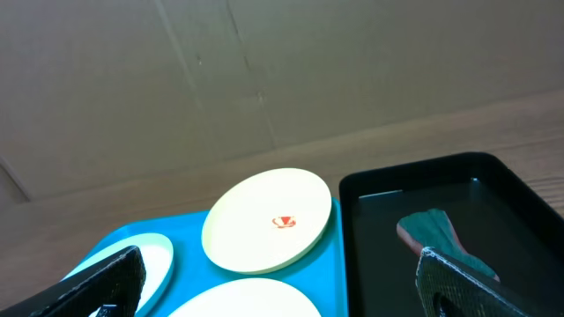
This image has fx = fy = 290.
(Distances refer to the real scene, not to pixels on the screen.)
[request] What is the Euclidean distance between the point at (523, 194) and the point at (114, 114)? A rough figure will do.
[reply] 783 mm
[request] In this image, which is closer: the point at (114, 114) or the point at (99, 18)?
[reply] The point at (99, 18)
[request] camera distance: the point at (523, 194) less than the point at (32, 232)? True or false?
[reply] True
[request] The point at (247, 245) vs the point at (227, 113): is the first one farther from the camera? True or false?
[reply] False
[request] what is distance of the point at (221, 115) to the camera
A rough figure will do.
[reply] 652 mm
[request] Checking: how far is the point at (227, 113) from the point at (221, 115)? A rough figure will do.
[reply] 17 mm
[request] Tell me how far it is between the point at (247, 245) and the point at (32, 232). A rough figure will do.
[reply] 607 mm
